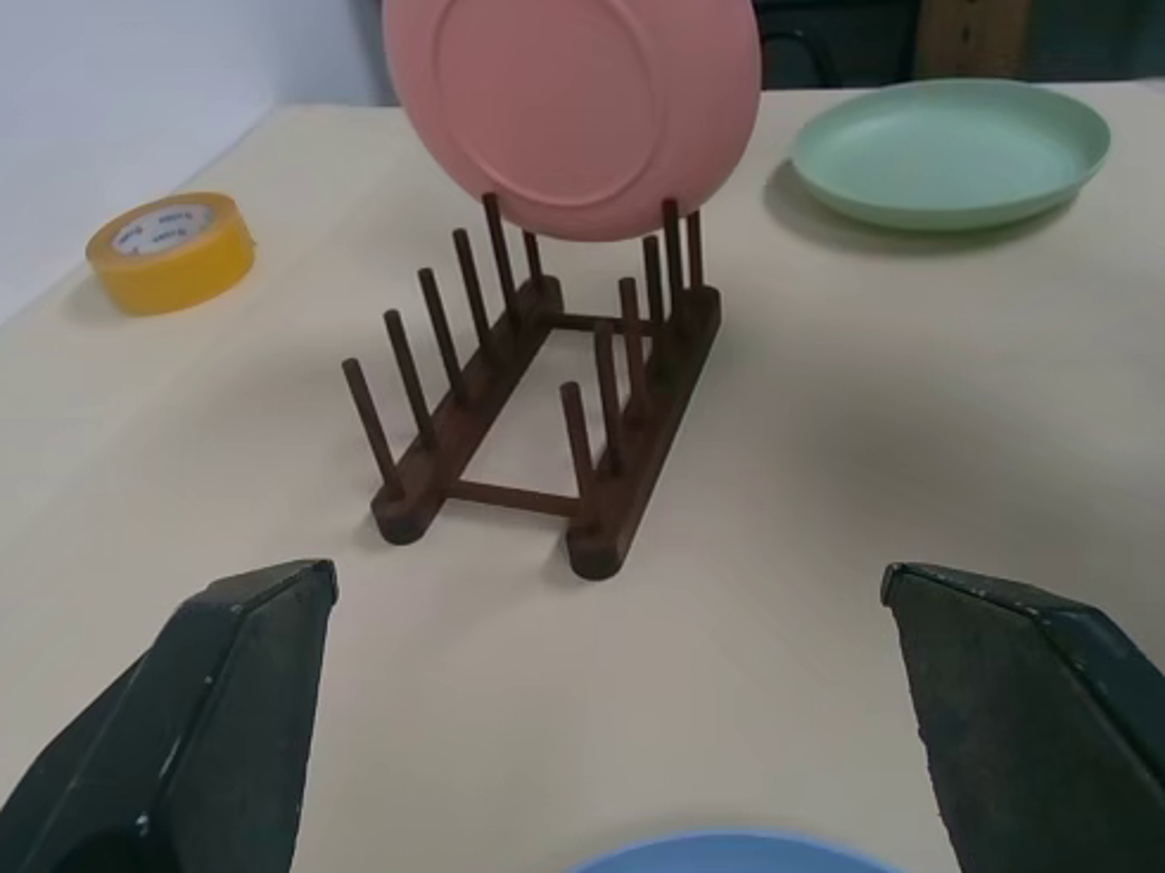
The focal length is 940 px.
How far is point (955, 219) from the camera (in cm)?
52.7
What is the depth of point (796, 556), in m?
0.387
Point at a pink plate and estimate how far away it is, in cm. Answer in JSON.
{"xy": [577, 74], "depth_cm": 37.6}
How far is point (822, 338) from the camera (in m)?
0.487
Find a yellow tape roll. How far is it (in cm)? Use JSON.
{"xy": [167, 257], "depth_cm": 60.5}
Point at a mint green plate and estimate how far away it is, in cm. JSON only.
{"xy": [931, 153], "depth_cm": 60.2}
